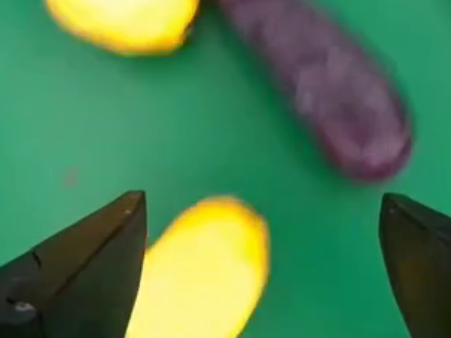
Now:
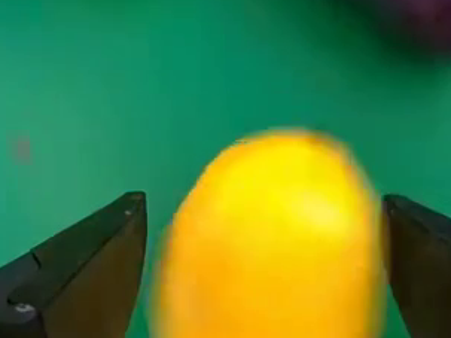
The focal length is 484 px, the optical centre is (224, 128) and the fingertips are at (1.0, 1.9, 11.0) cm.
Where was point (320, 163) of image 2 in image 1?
[250, 240]
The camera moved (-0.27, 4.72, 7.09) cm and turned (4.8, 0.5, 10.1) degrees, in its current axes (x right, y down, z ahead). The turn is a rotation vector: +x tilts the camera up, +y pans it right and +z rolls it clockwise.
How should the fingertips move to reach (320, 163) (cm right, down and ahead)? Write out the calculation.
Same point in image 1: (250, 240)
Lens distortion: small
Corrected for the turn = (250, 240) rotated by (-4.8, -0.5, -10.1) degrees = (270, 277)
Parallax in y = 277 - 163 = 114 px
Pixels from centre = 277 - 128 = 149 px
Depth = (focal length * move down - pixels from centre * move ahead) / parallax = (484 * 4.72 - 149 * 7.09) / 114 = (2284.48 - 1056.41) / 114 = 1228.07 / 114 = 10.8 cm
Right of the camera = (x - centre x) * depth / focal length = (320 - 224) * 10.8 / 484 = 2.1 cm
Down from the camera = (y - centre y) * depth / focal length = (163 - 128) * 10.8 / 484 = 0.8 cm
From the fingertips = (right, down, depth) - fingertips = (2.1, 0.8, 10.8) - (1.0, 1.9, 11.0) = (1.1, -1.1, -0.2) cm
If I closed now, would that point be between the fingertips? maybe
